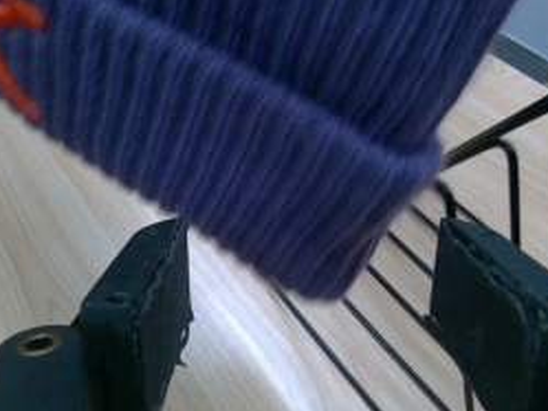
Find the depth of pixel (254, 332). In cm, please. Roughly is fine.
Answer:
The camera is 30 cm from pixel (254, 332).
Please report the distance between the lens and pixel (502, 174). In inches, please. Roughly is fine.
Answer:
Looks like 15 in.
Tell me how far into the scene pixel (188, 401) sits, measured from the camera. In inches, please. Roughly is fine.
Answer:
Close to 11 in.
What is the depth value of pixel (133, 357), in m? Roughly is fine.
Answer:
I'd say 0.07 m.
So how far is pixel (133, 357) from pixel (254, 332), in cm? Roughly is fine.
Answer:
Around 24 cm, point to point.
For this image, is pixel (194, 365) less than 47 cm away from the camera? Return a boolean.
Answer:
true
